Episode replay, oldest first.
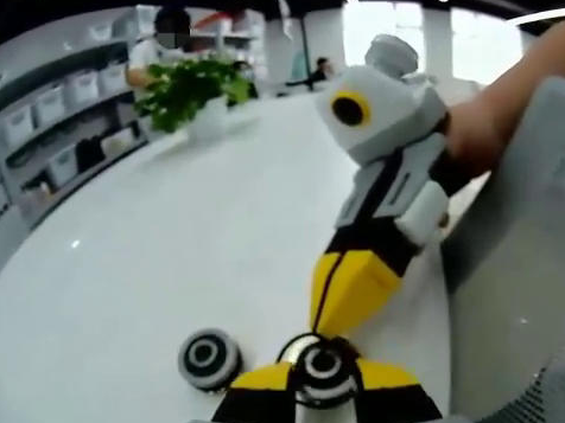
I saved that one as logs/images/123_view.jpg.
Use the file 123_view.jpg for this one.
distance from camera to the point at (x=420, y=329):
13.4 cm
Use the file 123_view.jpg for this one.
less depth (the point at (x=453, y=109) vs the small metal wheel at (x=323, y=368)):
The small metal wheel at (x=323, y=368)
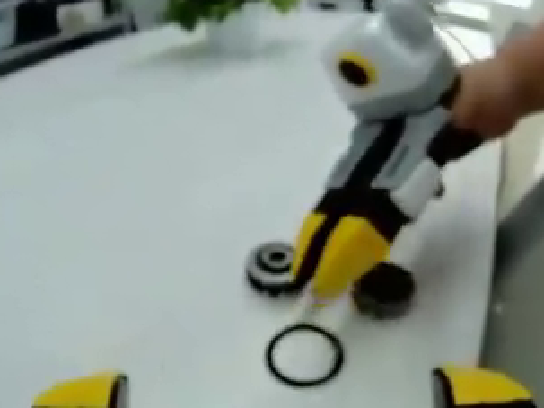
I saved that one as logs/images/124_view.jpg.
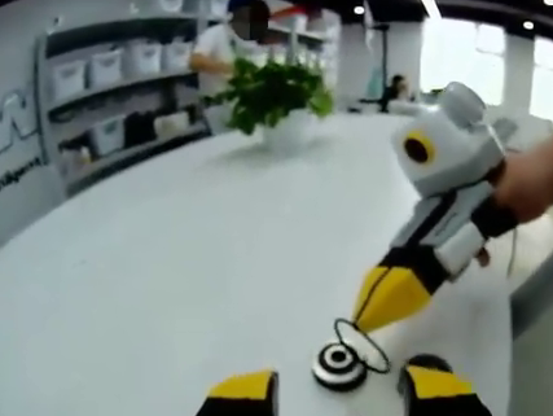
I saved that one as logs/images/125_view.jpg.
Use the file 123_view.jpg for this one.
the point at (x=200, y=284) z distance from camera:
21.7 cm
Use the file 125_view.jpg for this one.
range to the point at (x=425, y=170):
18.7 cm
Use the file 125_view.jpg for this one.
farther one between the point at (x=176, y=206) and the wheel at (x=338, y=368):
The point at (x=176, y=206)
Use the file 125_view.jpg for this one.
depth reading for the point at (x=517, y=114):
322.1 cm
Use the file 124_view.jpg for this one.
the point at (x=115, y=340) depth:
22.2 cm
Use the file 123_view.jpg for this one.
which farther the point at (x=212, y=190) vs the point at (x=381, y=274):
The point at (x=212, y=190)
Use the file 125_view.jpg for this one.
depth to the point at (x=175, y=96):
246.8 cm
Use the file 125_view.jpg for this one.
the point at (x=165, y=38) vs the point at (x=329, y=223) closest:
The point at (x=329, y=223)
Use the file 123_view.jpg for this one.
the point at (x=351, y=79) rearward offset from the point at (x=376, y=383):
6.7 cm
